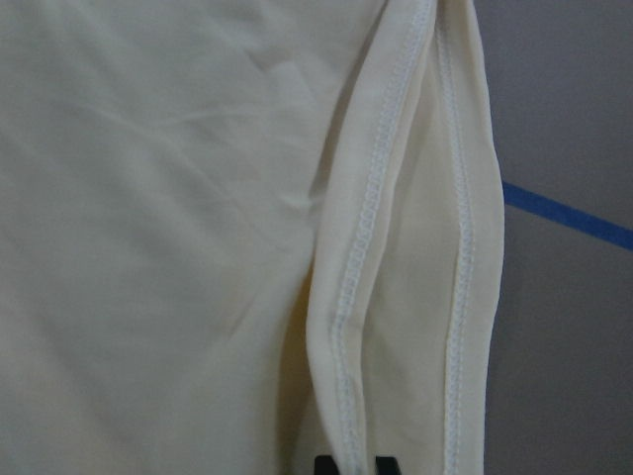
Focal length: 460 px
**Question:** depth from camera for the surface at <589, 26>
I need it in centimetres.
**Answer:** 24.5 centimetres

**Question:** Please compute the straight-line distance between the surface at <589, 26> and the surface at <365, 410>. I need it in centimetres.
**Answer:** 23.2 centimetres

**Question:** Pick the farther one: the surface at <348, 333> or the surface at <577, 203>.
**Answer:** The surface at <577, 203>

